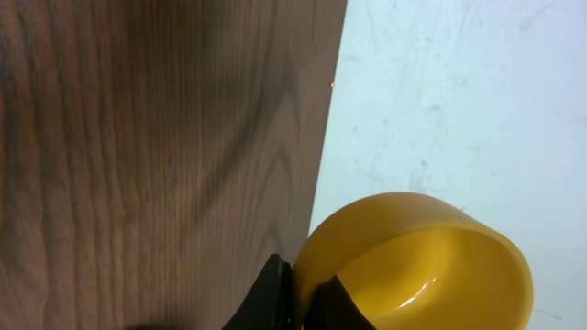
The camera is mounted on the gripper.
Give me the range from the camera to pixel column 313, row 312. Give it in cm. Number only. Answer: 7.1
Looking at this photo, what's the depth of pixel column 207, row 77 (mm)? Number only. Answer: 243
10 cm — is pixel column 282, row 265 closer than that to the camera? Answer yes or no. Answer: Yes.
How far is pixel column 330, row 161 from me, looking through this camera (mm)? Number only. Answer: 442
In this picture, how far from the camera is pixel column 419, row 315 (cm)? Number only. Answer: 11.1
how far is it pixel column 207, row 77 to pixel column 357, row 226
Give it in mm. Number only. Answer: 204
